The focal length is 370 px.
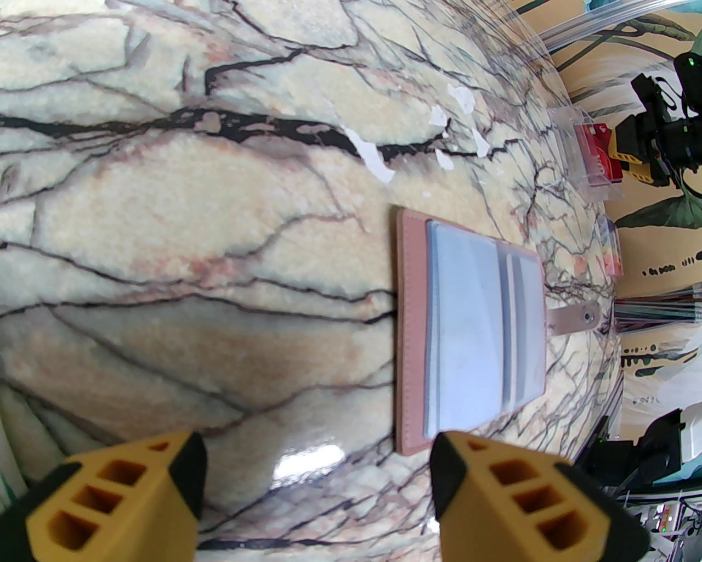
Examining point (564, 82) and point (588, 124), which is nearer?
point (588, 124)

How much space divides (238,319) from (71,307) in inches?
2.01

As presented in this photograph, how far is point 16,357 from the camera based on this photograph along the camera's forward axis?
7.0 centimetres

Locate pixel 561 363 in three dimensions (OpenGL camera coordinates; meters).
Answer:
(0.211, -0.081, -0.254)

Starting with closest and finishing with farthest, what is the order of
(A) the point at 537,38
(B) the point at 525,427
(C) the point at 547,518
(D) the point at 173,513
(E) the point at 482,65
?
(C) the point at 547,518
(D) the point at 173,513
(B) the point at 525,427
(E) the point at 482,65
(A) the point at 537,38

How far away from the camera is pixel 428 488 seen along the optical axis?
14.4 cm

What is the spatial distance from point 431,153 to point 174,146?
0.131 m

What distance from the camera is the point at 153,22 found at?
10.4cm

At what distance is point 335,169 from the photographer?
141 mm

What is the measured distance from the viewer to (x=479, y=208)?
199mm

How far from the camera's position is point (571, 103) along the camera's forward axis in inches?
20.46

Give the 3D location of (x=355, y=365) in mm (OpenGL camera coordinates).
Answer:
(14, -35, -131)

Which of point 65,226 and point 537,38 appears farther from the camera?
point 537,38

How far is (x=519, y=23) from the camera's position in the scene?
17.50 inches

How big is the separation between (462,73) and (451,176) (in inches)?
4.34

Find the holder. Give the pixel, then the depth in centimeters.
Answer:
[469,329], 15.8 centimeters

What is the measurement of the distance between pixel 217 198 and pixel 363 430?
0.098m

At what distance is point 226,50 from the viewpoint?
0.121 metres
